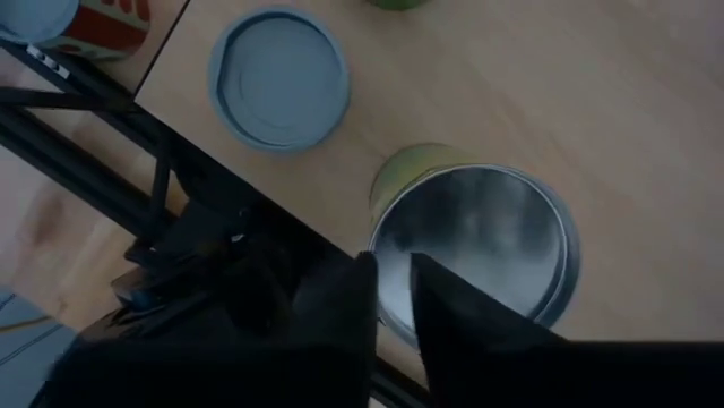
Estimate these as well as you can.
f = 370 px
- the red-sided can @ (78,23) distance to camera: 19.3cm
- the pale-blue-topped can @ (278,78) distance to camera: 17.7cm
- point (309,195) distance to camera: 22.1cm
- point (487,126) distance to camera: 20.8cm
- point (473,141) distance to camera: 21.0cm
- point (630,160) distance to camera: 21.0cm
